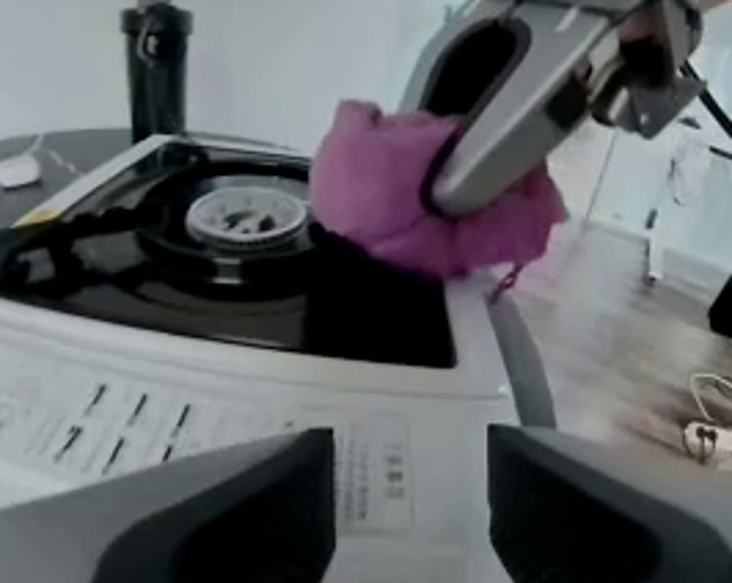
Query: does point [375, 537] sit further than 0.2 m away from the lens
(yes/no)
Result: No.
